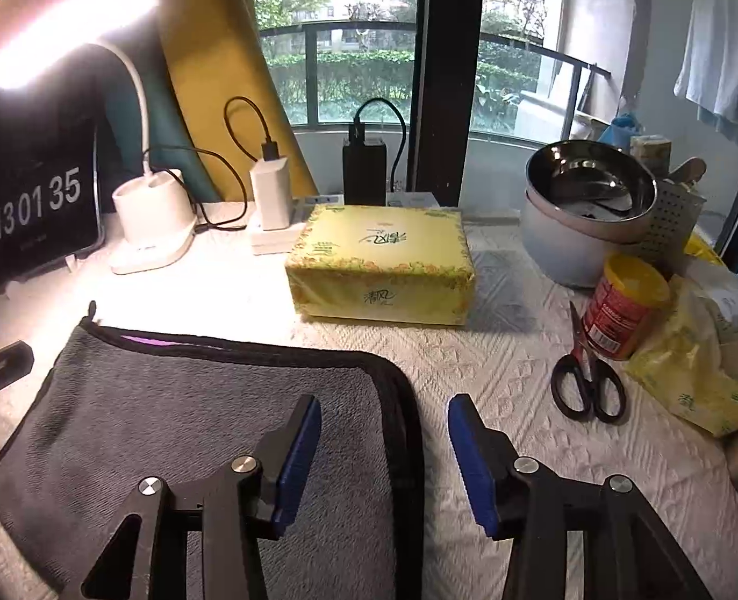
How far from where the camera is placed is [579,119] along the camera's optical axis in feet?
4.95

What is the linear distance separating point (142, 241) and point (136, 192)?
0.180ft

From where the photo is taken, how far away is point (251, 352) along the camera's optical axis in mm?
203

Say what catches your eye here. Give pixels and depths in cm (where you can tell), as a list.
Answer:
- yellow tissue box (384, 259): 20.5 cm
- yellow bag (695, 361)
- steel bowl (588, 184): 23.6 cm
- red can (625, 307): 17.5 cm

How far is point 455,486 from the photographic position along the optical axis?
14.4 cm

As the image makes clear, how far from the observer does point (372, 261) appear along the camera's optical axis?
0.20 metres

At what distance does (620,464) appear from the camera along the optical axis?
137 mm

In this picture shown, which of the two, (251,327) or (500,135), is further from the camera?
(500,135)

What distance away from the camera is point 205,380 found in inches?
7.25

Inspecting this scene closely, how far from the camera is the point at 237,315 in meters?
0.24

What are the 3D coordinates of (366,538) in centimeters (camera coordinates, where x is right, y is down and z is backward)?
(-0.2, 10.3, -11.7)

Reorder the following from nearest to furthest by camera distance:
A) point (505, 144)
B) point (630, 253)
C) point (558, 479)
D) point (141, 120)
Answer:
point (558, 479) < point (630, 253) < point (141, 120) < point (505, 144)

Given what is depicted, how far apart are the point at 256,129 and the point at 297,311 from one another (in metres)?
0.20

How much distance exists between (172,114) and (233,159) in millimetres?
95

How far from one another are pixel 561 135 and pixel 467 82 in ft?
6.06

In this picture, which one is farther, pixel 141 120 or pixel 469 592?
pixel 141 120

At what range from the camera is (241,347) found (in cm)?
20.9

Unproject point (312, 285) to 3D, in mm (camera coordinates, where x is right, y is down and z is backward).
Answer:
(-37, -9, -213)
